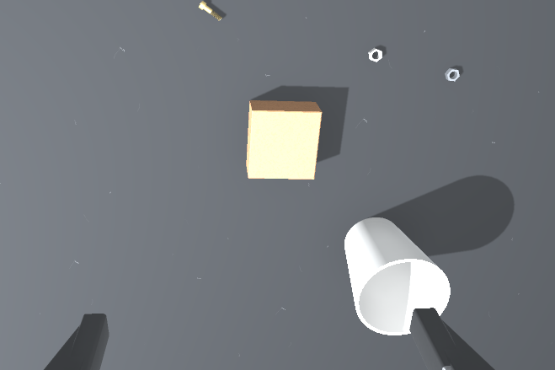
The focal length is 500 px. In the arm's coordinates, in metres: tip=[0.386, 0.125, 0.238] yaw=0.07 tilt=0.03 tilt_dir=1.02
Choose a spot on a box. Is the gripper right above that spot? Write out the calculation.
Box: at (283, 139)
Going straight down, the gripper lands at: (229, 76)
Offset right in the image ≈ 0.044 m
Offset up in the image ≈ -0.047 m
Image right, in the arm's axes = (cos(yaw), sin(yaw)) = (cos(0.07), sin(0.07)) = (0.998, 0.070)
Image up, in the arm's axes = (-sin(yaw), cos(yaw)) = (-0.070, 0.998)
Move = offset right × image right + offset up × image up = 0.044 × (0.998, 0.070) + (-0.047) × (-0.070, 0.998) = (0.047, -0.044) m
New position = tip + move = (0.386, 0.125) + (0.047, -0.044) = (0.433, 0.081) m
Length of the move = √(0.047² + (-0.044)²) = 0.064 m
Lined up (within 0.02 m)? 0.064 ≥ 0.02, so no
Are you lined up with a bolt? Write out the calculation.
Bolt: at (209, 10)
Going straight down, the gripper lands at: (229, 76)
Offset right in the image ≈ -0.015 m
Offset up in the image ≈ 0.054 m
Image right, in the arm's axes = (cos(yaw), sin(yaw)) = (cos(0.07), sin(0.07)) = (0.998, 0.070)
Image up, in the arm's axes = (-sin(yaw), cos(yaw)) = (-0.070, 0.998)
Move = offset right × image right + offset up × image up = -0.015 × (0.998, 0.070) + 0.054 × (-0.070, 0.998) = (-0.019, 0.053) m
New position = tip + move = (0.386, 0.125) + (-0.019, 0.053) = (0.367, 0.178) m
Length of the move = √((-0.019)² + 0.053²) = 0.056 m
Lined up (within 0.02 m)? 0.056 ≥ 0.02, so no
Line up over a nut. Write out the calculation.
Nut: at (378, 56)
Going straight down, the gripper lands at: (229, 76)
Offset right in the image ≈ 0.125 m
Offset up in the image ≈ 0.015 m
Image right, in the arm's axes = (cos(yaw), sin(yaw)) = (cos(0.07), sin(0.07)) = (0.998, 0.070)
Image up, in the arm's axes = (-sin(yaw), cos(yaw)) = (-0.070, 0.998)
Move = offset right × image right + offset up × image up = 0.125 × (0.998, 0.070) + 0.015 × (-0.070, 0.998) = (0.124, 0.024) m
New position = tip + move = (0.386, 0.125) + (0.124, 0.024) = (0.510, 0.149) m
Length of the move = √(0.124² + 0.024²) = 0.126 m
Lined up before the move (within 0.02 m)? 0.126 ≥ 0.02, so no
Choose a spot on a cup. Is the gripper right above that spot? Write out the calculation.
Cup: at (393, 282)
Going straight down, the gripper lands at: (229, 76)
Offset right in the image ≈ 0.155 m
Offset up in the image ≈ -0.195 m
Image right, in the arm's axes = (cos(yaw), sin(yaw)) = (cos(0.07), sin(0.07)) = (0.998, 0.070)
Image up, in the arm's axes = (-sin(yaw), cos(yaw)) = (-0.070, 0.998)
Move = offset right × image right + offset up × image up = 0.155 × (0.998, 0.070) + (-0.195) × (-0.070, 0.998) = (0.168, -0.184) m
New position = tip + move = (0.386, 0.125) + (0.168, -0.184) = (0.554, -0.059) m
Length of the move = √(0.168² + (-0.184)²) = 0.249 m
Lined up (within 0.02 m)? 0.249 ≥ 0.02, so no
